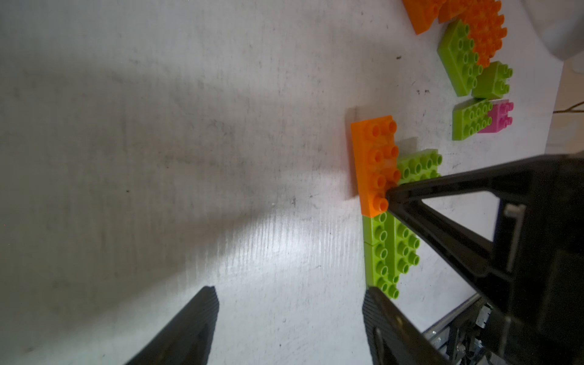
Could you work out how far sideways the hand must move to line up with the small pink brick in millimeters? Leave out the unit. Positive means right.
249
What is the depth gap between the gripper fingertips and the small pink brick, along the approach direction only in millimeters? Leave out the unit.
183
